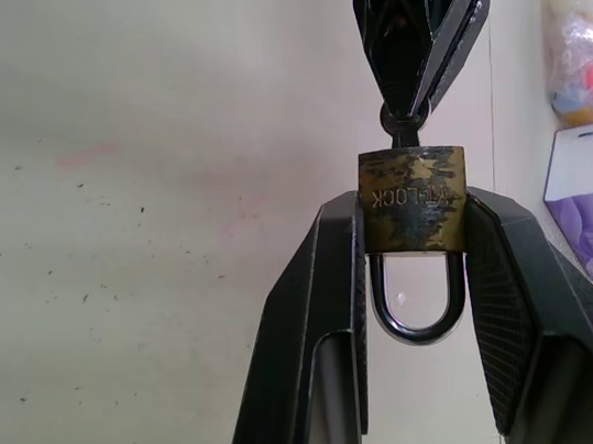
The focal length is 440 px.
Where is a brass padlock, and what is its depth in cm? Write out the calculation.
Pixel: (410, 199)
Edge pixels: (360, 201), (464, 199)
Size in pixels = √((464 - 360)² + (201 - 199)²) = 104 px
True size ≈ 2.2 cm
Distance from the camera = focal length × true size / size in pixels = 440 × 2.2 / 104 = 9.3 cm
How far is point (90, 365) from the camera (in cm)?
11.4
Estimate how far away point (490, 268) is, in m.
0.074
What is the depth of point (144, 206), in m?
0.132
